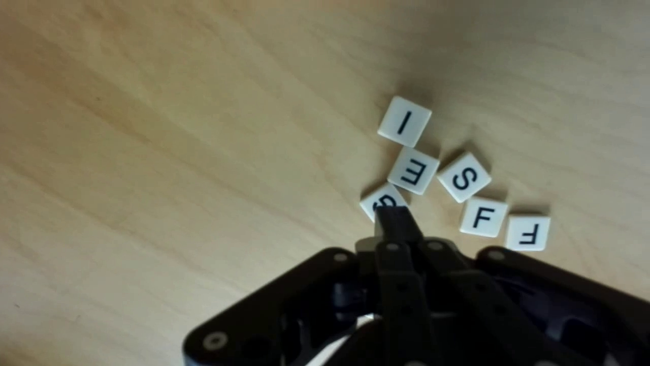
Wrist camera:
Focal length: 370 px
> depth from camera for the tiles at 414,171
approximately 173 millimetres
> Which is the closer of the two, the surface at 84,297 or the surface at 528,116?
the surface at 528,116
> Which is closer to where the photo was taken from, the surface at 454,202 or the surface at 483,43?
the surface at 483,43
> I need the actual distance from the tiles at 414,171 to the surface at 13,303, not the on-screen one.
approximately 238 millimetres
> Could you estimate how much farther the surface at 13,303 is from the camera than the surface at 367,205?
approximately 34 millimetres
